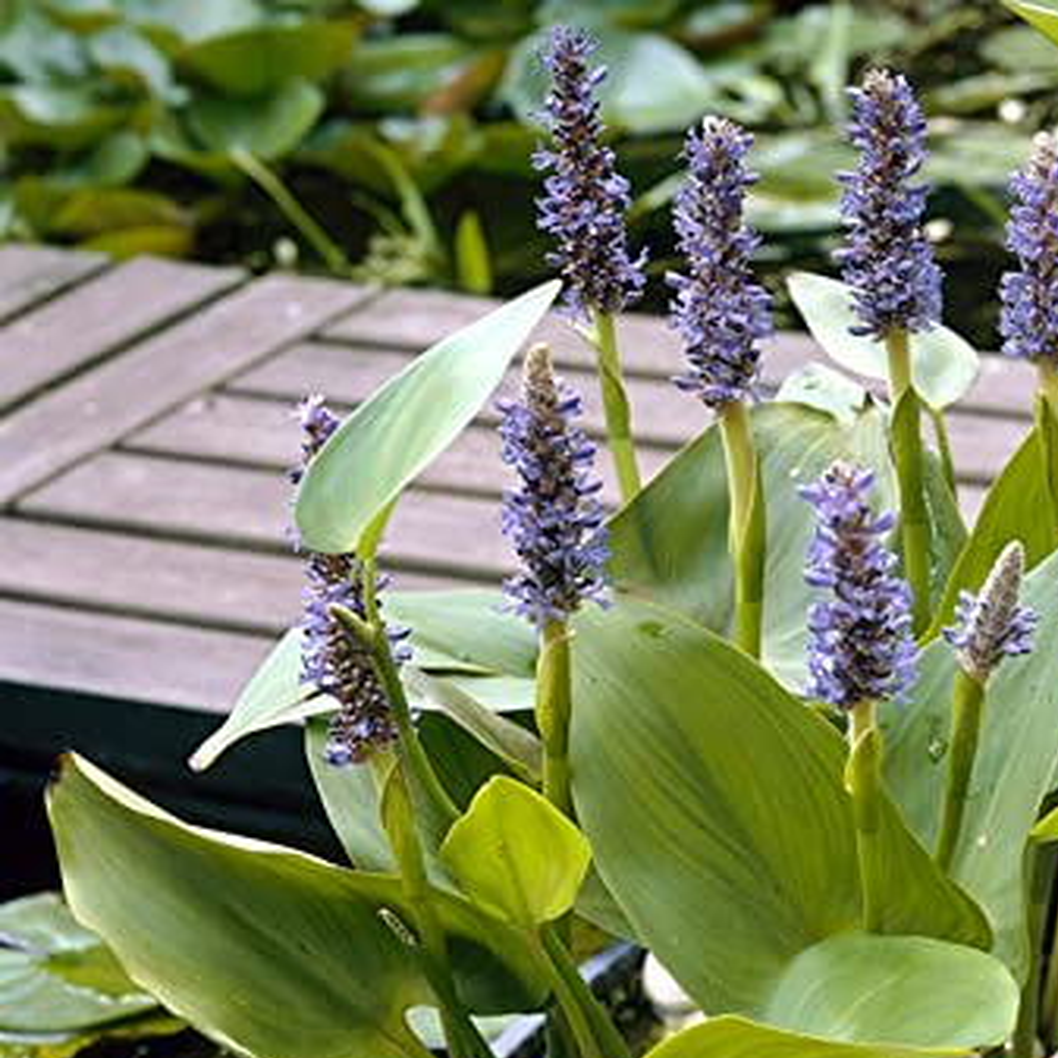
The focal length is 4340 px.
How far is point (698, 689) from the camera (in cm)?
138.8
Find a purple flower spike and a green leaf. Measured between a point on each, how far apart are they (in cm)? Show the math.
Purple flower spike: at (334, 642), depth ≈ 133.5 cm
Green leaf: at (817, 1037), depth ≈ 125.9 cm
Offset in the image plane ≈ 18.6 cm
Depth offset = 133.5 - 125.9 = 7.6 cm
Total distance = sqrt(offset in the image plane^2 + depth offset^2) = sqrt(18.6^2 + 7.6^2) = 20.1 cm
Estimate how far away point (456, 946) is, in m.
1.44
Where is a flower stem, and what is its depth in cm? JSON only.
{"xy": [908, 478], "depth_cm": 148.3}
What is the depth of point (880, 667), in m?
1.27
